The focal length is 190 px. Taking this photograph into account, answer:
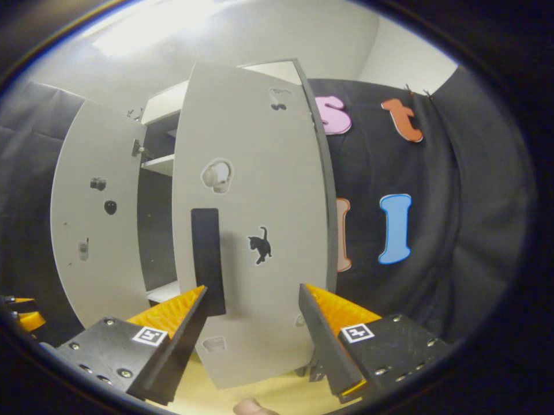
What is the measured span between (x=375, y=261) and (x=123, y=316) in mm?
896

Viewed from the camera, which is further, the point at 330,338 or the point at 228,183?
the point at 228,183

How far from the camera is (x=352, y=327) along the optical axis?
7.1cm

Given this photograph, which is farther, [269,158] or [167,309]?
[269,158]

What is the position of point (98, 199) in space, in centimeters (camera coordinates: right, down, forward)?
(-40.1, -2.6, 27.5)

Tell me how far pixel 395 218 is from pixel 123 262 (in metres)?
0.946

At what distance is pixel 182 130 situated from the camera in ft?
0.717

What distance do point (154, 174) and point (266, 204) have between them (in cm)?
45.5

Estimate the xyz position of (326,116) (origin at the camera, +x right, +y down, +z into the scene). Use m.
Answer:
(0.227, -0.444, 0.698)

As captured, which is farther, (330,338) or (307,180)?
(307,180)

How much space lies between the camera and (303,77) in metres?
0.373

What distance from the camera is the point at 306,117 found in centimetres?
34.4

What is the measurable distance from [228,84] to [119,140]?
34.1 centimetres

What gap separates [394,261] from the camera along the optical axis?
0.652 m

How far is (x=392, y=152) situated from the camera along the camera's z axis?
0.656 m

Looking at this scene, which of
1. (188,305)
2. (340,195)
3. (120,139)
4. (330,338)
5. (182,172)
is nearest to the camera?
(330,338)

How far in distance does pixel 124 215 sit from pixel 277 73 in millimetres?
597

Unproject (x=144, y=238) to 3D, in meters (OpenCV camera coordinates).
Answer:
(-0.382, 0.104, 0.430)

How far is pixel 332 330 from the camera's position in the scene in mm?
77

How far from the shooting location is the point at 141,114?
17.12 inches

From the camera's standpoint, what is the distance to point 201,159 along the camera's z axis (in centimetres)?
23.4

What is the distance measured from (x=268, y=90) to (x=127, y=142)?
15.98 inches

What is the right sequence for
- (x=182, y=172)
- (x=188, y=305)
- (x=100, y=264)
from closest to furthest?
1. (x=188, y=305)
2. (x=182, y=172)
3. (x=100, y=264)
